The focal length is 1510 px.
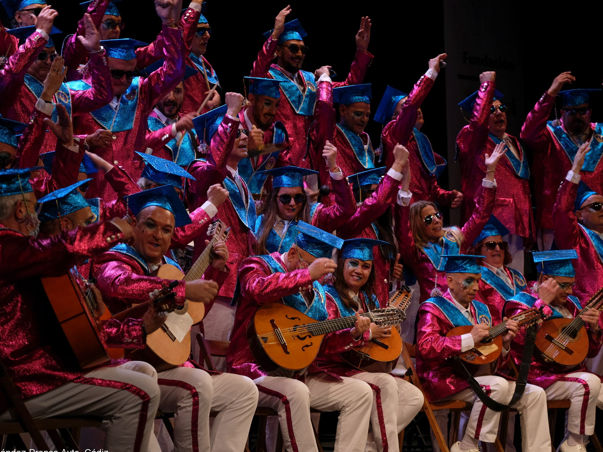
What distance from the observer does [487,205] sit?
11947 mm

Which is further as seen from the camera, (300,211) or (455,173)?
(455,173)

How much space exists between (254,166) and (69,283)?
5.78m

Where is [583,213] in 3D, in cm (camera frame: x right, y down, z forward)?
(236, -11, 1261)

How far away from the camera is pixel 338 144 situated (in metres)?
12.0

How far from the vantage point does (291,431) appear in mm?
7560

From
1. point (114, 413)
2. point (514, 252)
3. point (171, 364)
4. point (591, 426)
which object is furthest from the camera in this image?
point (514, 252)

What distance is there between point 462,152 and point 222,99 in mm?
2935

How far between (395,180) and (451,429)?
176cm

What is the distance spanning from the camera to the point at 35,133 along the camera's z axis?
801 cm

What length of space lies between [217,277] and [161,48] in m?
2.96

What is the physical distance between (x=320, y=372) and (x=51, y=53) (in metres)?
3.10

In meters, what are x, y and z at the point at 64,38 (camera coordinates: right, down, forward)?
(-1.91, -1.51, 12.13)

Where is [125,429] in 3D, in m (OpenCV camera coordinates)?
(-0.67, 0.77, 5.72)

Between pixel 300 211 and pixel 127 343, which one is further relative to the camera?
pixel 300 211

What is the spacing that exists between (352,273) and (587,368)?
10.7 feet

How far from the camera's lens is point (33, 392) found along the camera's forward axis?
18.1 feet

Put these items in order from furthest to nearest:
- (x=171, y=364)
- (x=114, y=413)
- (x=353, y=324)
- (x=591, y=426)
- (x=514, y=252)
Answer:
(x=514, y=252), (x=591, y=426), (x=353, y=324), (x=171, y=364), (x=114, y=413)

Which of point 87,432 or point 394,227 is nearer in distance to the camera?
point 87,432

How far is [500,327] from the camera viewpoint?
371 inches

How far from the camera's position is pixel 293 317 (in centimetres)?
812

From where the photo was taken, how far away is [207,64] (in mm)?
12087

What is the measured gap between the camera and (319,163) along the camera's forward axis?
1174cm
